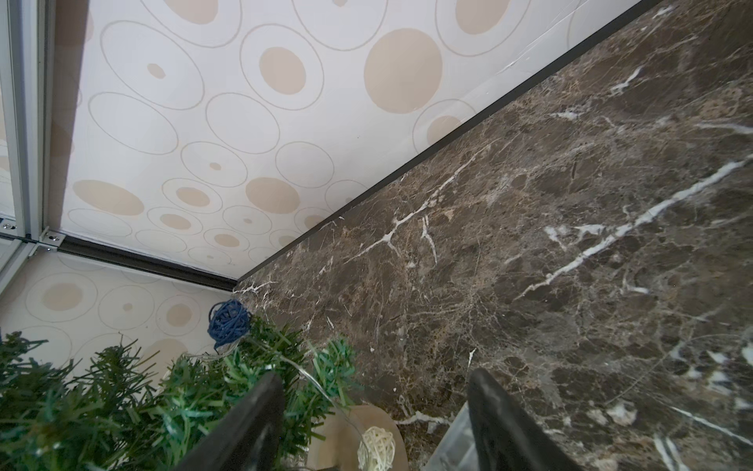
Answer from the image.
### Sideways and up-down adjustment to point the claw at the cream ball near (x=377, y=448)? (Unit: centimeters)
Depth aside, aligning with the cream ball near (x=377, y=448) needs a move of 0.1 cm right and 13.1 cm down.

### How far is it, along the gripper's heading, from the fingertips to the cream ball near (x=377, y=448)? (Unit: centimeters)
Along where the gripper points, the separation between its tips and the cream ball near (x=377, y=448) is 4.5 cm.

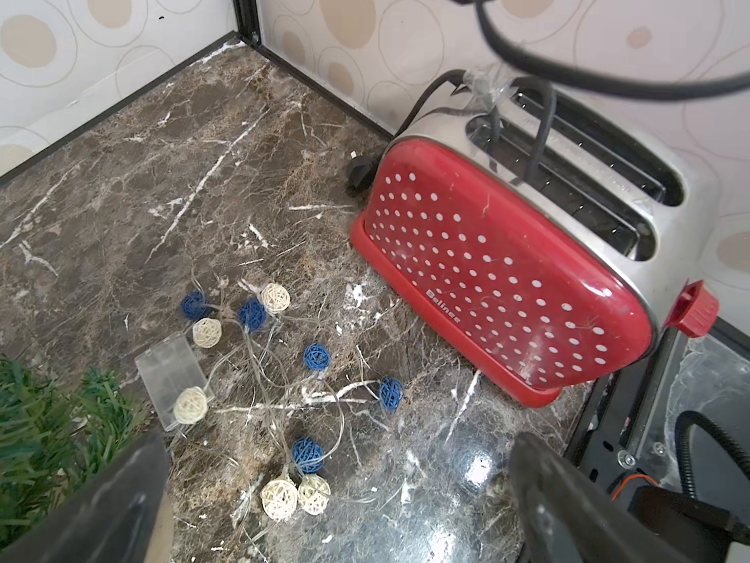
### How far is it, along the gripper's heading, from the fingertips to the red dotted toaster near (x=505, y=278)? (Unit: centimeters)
Along where the gripper points, the separation between its tips and the red dotted toaster near (x=505, y=278) is 17.1 cm.

